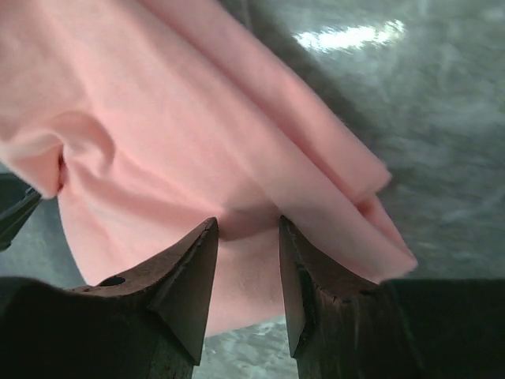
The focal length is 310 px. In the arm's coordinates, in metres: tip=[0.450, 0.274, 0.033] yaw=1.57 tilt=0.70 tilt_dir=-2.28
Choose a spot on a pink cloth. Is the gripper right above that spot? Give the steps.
Pink cloth: at (147, 112)
Going straight down, the gripper lands at: (261, 215)
Gap right in the picture ≈ -0.063 m
Gap up in the picture ≈ 0.047 m
Picture right, in the arm's axes = (cos(yaw), sin(yaw)) = (cos(1.57), sin(1.57)) = (0.001, 1.000)
Picture up, in the arm's axes = (-sin(yaw), cos(yaw)) = (-1.000, 0.001)
Move = gap right · picture right + gap up · picture up = -0.063 · (0.001, 1.000) + 0.047 · (-1.000, 0.001) = (-0.047, -0.063) m
Target = tip + move = (0.450, 0.274) + (-0.047, -0.063) = (0.403, 0.211) m
Distance to move = √((-0.047)² + (-0.063)²) = 0.079 m
Lined up (within 0.02 m)? 0.079 ≥ 0.02, so no
